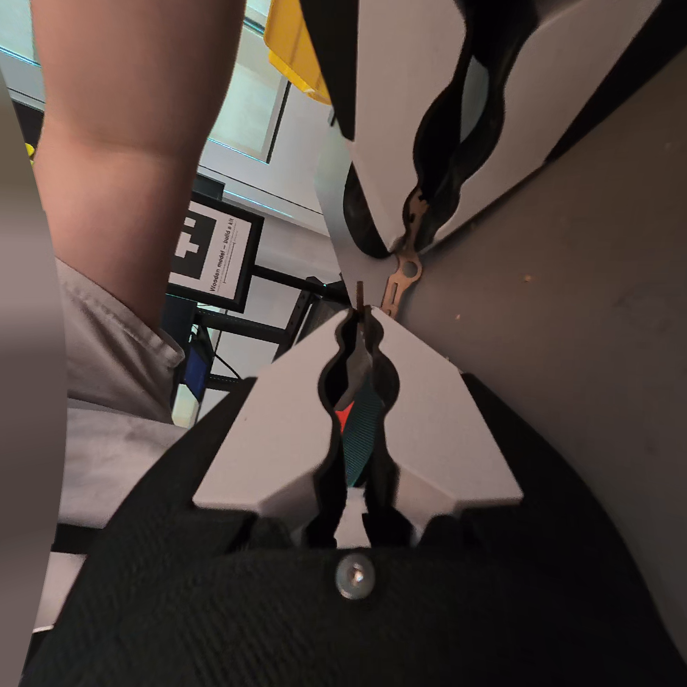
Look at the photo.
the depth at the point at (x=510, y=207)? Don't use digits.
Twelve centimetres.

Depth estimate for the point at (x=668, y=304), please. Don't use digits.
Seven centimetres.

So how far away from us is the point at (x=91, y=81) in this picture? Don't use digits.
Nineteen centimetres.

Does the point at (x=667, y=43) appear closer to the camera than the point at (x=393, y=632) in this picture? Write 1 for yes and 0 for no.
0

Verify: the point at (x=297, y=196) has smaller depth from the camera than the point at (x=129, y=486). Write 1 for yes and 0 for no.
0

